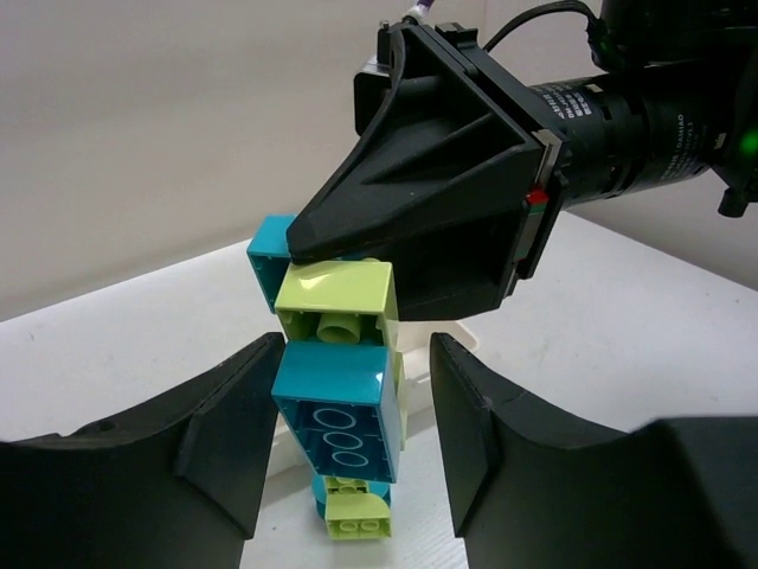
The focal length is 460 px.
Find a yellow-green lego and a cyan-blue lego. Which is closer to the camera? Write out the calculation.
Yellow-green lego: at (357, 516), depth ≈ 32.5 cm
Cyan-blue lego: at (333, 394), depth ≈ 12.7 cm
Compare the depths: 12.7 < 32.5
Answer: cyan-blue lego
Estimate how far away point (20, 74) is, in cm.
52.9
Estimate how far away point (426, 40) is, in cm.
18.4
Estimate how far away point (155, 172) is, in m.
0.660
